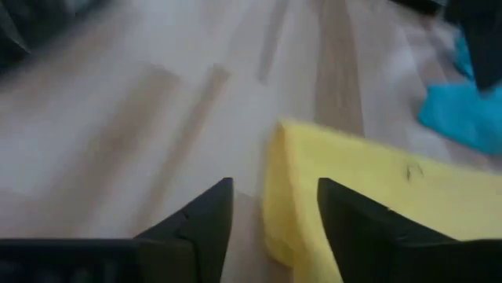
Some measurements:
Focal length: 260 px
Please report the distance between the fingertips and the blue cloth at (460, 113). 228 millimeters.
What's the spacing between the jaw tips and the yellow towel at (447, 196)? 141 millimeters.
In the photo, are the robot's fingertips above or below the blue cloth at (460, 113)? Below.
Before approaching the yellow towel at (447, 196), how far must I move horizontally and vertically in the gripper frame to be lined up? Right: 124 millimeters, down: 39 millimeters.
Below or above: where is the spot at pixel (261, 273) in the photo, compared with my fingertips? Below.
